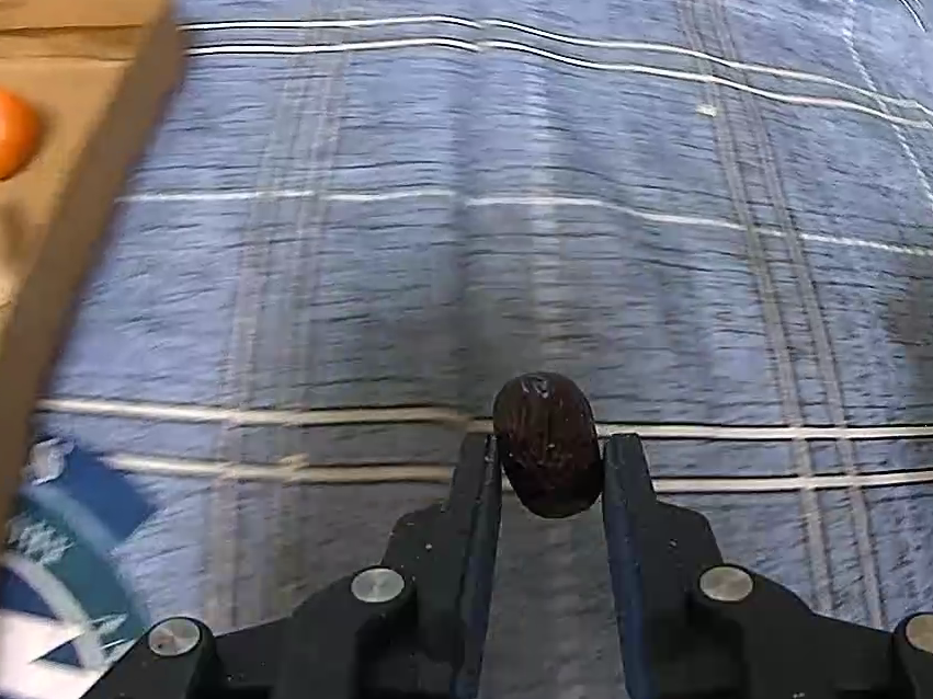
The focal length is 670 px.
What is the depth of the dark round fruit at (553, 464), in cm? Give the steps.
Physical span ≈ 2.7 cm
Edge pixels: (532, 373), (565, 516)
Span in the image = sqrt((565 - 532)^2 + (516 - 373)^2) = 147 px
Depth = focal length * physical span / span in the image = 670 * 2.7 / 147 = 12.3 cm
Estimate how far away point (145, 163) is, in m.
0.19
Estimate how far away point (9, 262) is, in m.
0.15
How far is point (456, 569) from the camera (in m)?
0.08
